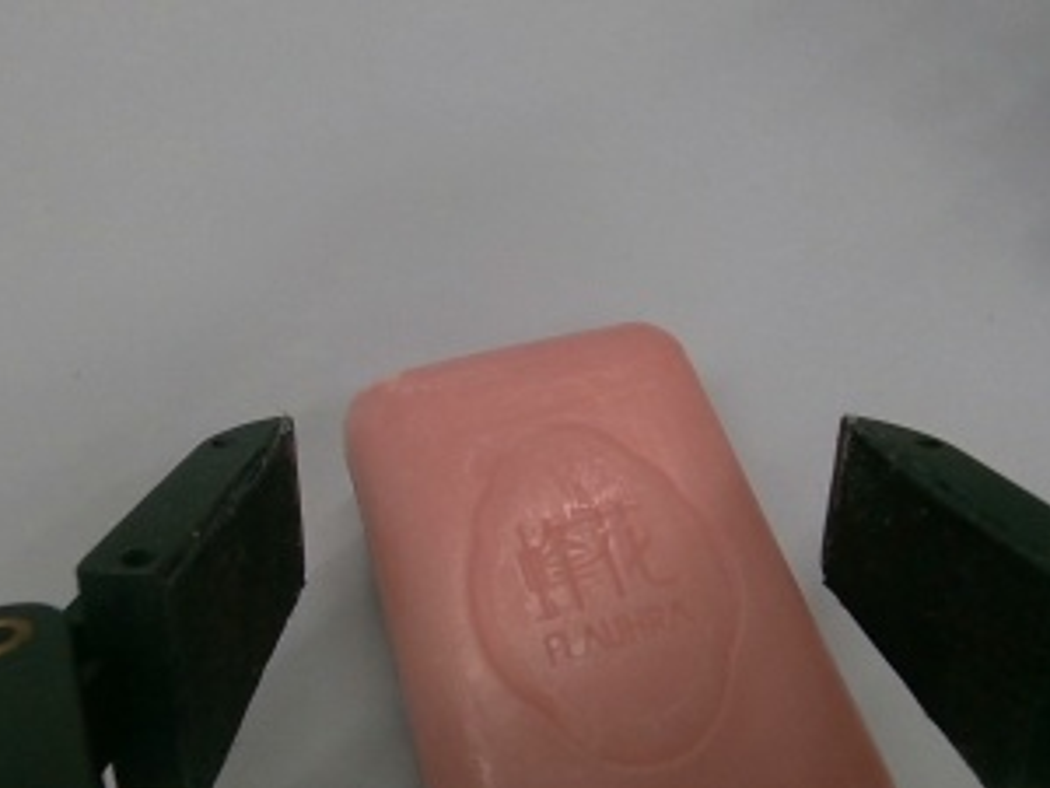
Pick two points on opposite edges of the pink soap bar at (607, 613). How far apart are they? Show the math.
Real size ≈ 5.0 cm
Opposite edges: (400, 663), (788, 571)
Apparent size = √((788 − 400)² + (663 − 571)²) = 399 px
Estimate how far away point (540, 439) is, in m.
0.102
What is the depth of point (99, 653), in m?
0.065
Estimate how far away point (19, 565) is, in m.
0.121
